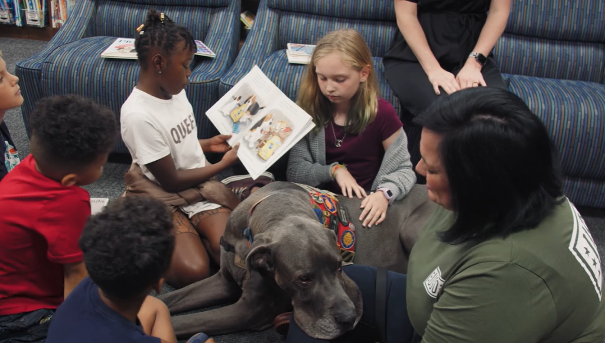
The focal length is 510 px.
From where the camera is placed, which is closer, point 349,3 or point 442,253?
point 442,253

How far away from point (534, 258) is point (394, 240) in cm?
103

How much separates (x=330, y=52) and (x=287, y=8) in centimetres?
118

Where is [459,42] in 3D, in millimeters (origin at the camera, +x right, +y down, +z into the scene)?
(816, -669, 2656)

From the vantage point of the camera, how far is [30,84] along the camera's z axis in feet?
8.93

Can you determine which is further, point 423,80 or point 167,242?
point 423,80

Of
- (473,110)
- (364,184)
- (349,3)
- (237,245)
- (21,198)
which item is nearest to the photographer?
(473,110)

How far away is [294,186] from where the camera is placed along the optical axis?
1.99m

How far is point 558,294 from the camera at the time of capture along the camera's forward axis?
1055 mm

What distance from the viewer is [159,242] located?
116 cm

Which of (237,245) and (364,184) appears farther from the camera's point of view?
(364,184)

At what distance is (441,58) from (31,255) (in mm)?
2086

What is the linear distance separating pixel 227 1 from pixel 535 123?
8.26ft

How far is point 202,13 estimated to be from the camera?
3.20 m

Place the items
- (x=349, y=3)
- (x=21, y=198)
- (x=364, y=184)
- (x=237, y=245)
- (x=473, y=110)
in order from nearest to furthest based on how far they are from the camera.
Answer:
(x=473, y=110) → (x=21, y=198) → (x=237, y=245) → (x=364, y=184) → (x=349, y=3)

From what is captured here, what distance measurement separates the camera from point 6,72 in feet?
5.57

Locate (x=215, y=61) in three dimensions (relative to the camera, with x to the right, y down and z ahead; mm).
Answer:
(-492, -623, 2896)

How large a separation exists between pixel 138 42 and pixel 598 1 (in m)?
2.64

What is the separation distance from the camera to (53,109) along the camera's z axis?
141 cm

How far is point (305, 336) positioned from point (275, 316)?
35 cm

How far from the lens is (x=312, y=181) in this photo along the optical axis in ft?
7.36

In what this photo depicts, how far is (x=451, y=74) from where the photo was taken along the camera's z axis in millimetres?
2568

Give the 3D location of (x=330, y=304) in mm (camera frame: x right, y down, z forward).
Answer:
(82, 389, 1498)
